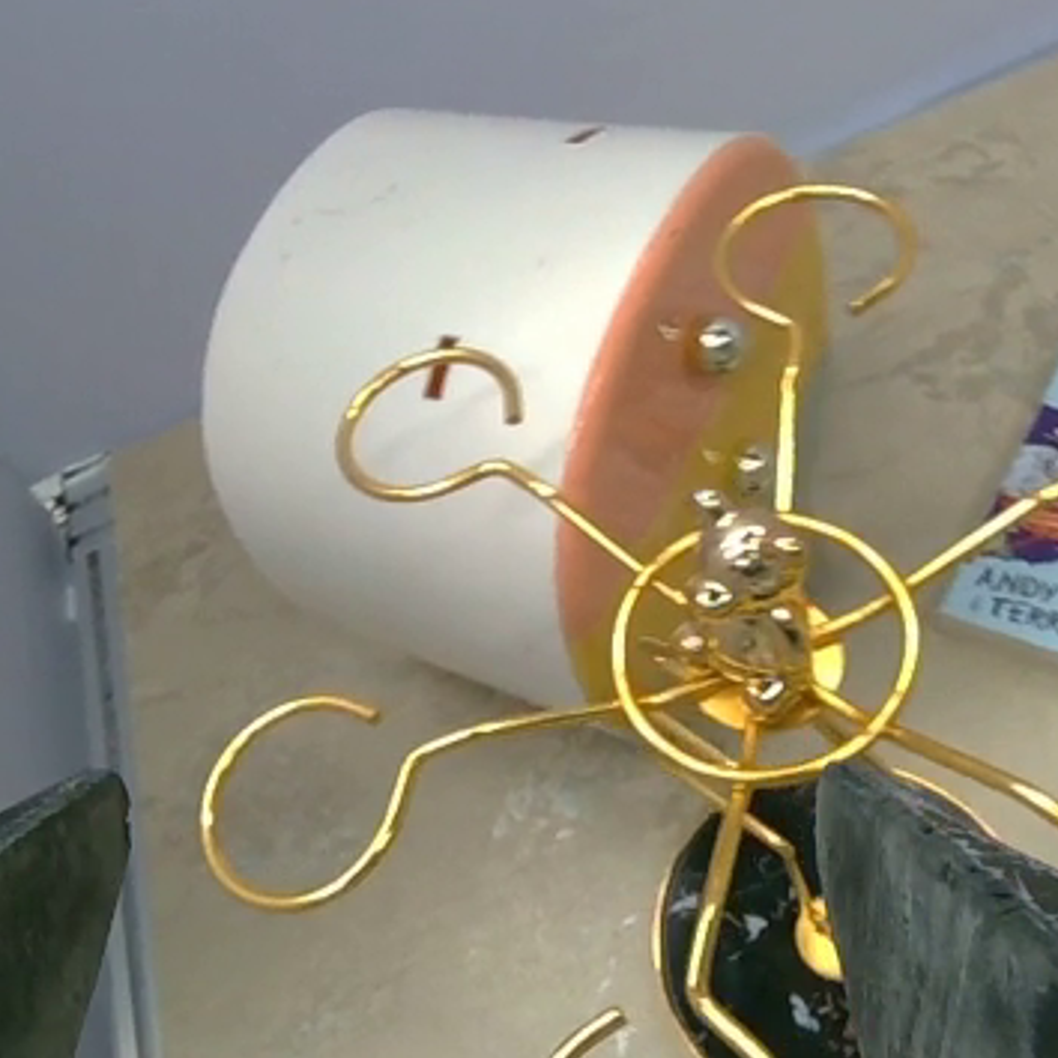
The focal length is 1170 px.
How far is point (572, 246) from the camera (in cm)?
38.6
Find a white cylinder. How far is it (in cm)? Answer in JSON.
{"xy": [539, 243], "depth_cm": 39.2}
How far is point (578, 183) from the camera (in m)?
0.403
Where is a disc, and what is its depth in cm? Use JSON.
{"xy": [766, 981], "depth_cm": 48.4}
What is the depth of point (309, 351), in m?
0.419
